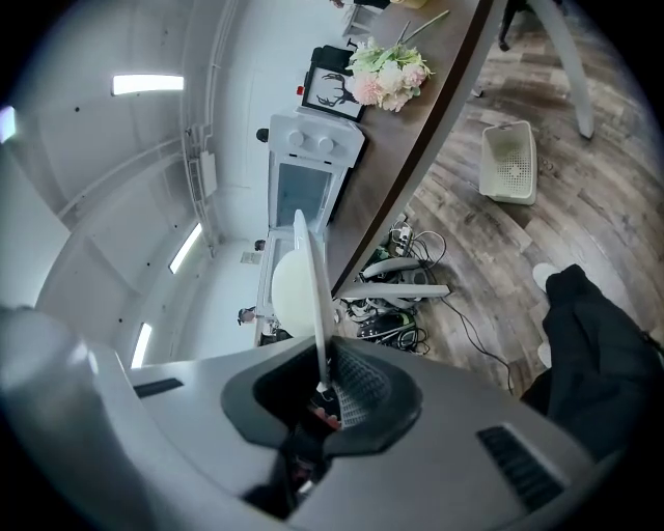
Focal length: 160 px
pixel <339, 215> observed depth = 0.550 m
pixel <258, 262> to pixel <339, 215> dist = 4.099 m
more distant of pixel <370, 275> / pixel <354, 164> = pixel <370, 275>
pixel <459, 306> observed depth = 0.747 m
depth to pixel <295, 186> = 0.528 m
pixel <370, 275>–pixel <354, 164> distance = 0.780 m
